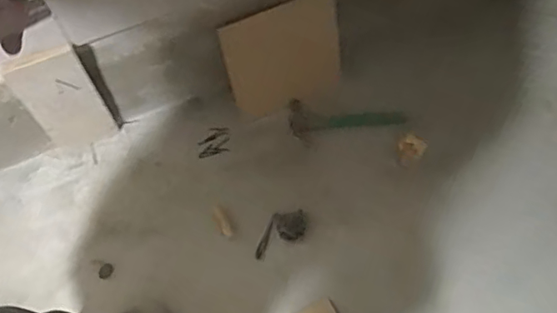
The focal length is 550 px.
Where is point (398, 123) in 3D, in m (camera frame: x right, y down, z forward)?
(0.307, -0.084, 1.415)

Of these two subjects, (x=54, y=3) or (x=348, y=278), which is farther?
(x=348, y=278)

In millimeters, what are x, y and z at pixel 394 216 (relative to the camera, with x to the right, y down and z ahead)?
(284, 145, 1346)

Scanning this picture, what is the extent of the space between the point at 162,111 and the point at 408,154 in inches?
24.81

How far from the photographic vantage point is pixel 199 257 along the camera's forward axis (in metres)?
1.332

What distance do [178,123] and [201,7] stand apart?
1.286 feet

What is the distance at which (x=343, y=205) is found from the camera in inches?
53.89

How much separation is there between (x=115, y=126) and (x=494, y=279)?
987 millimetres

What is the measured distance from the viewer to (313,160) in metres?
1.400

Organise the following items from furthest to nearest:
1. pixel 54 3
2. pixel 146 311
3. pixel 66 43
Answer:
pixel 146 311, pixel 66 43, pixel 54 3

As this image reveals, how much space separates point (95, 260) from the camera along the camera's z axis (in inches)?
51.39

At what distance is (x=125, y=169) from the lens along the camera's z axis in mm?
1401

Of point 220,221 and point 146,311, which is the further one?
point 220,221

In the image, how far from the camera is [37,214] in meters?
1.328

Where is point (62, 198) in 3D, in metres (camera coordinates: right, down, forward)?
(-0.531, 0.103, 1.355)

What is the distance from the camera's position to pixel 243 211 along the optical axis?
1371 mm

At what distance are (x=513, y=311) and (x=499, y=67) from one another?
2.186 ft

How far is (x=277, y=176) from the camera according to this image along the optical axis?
139.9cm

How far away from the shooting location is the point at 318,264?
132.3cm

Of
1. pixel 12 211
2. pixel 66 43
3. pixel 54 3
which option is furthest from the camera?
pixel 12 211

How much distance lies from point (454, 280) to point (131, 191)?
810mm

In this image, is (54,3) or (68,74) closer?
(54,3)

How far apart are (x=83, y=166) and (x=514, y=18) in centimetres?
133.0
